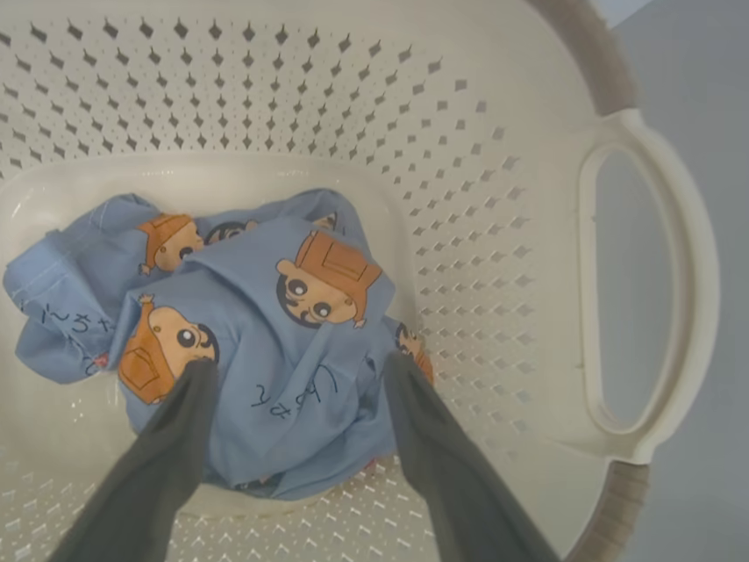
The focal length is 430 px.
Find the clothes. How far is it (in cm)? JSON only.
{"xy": [278, 335], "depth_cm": 18.5}
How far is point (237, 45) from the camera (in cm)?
16.5
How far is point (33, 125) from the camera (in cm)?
19.2
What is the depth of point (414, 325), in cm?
23.4
